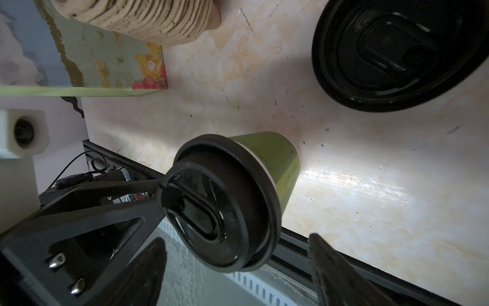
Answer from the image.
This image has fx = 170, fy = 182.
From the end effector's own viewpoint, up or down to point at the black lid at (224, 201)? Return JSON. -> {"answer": "up"}
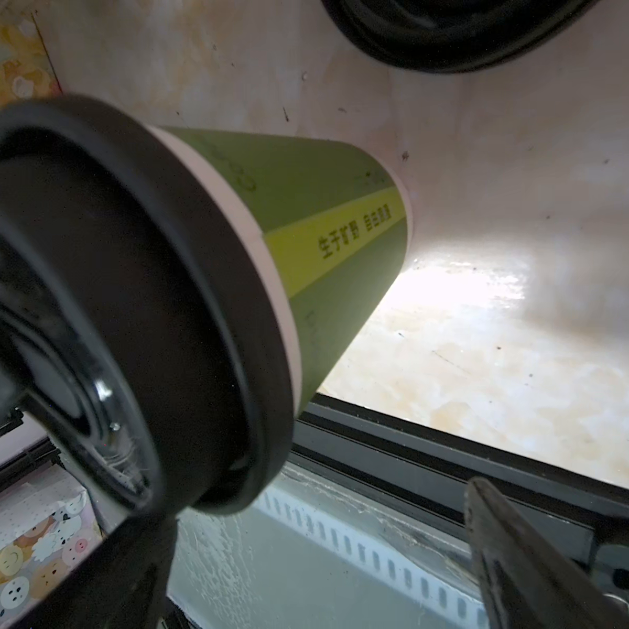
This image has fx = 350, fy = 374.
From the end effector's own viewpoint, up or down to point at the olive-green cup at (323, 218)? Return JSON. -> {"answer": "up"}
